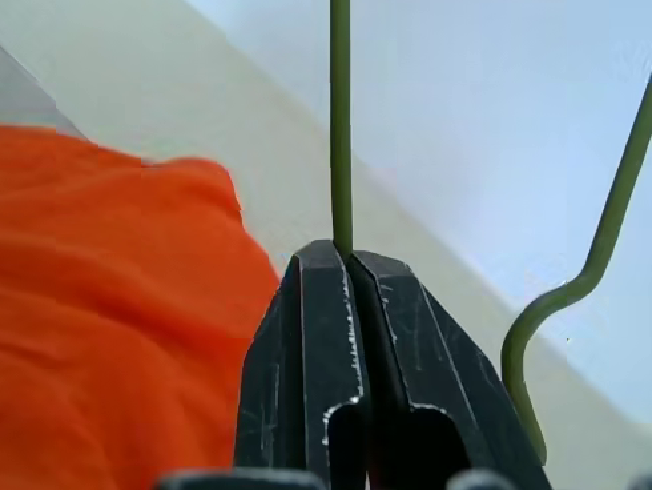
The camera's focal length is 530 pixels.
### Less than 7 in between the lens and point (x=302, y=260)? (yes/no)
yes

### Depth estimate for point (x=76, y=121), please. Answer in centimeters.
The depth is 42.8 cm.

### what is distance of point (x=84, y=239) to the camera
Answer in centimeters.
Depth: 31.1 cm.

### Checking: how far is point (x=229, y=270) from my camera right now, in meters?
0.356 m from the camera.

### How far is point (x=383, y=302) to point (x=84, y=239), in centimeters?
~28.5 cm

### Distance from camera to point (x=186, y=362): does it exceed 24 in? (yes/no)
no

